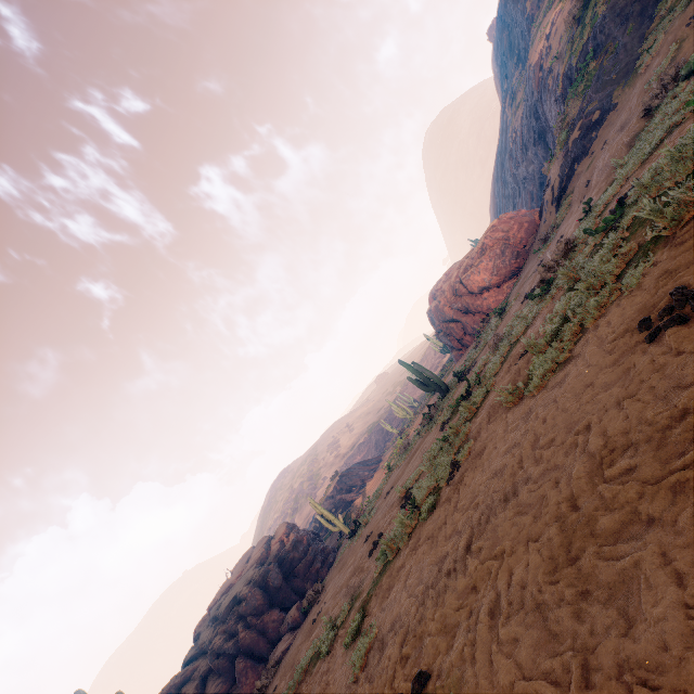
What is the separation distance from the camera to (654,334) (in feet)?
9.99

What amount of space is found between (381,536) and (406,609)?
19.3 feet

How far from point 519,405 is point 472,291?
767 inches

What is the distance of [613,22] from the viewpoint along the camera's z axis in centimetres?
1673

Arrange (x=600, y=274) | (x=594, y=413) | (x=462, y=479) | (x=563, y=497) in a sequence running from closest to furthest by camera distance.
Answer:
(x=563, y=497) → (x=594, y=413) → (x=600, y=274) → (x=462, y=479)

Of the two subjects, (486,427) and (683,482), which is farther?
(486,427)

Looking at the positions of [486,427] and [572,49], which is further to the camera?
[572,49]

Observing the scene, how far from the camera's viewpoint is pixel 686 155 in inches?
199

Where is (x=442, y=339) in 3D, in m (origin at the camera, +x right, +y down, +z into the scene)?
(7.68, -0.56, 27.77)

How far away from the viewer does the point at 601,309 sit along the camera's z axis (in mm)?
4582

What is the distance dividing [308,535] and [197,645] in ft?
25.7

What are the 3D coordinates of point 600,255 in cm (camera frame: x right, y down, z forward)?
(444, -161, 608)

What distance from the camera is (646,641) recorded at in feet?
5.10

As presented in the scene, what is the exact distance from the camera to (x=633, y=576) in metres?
1.84

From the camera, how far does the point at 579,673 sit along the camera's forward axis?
1753 mm

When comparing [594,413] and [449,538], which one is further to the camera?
[449,538]

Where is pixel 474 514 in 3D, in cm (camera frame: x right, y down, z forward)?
(161, 211, 437)

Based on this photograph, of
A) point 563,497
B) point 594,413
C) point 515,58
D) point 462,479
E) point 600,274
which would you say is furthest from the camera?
point 515,58

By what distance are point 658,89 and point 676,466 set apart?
14.1 meters

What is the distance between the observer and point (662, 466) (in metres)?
2.11

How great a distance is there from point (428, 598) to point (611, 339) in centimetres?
366

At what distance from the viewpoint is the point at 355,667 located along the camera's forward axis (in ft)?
15.8

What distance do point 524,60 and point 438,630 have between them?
64.9 metres
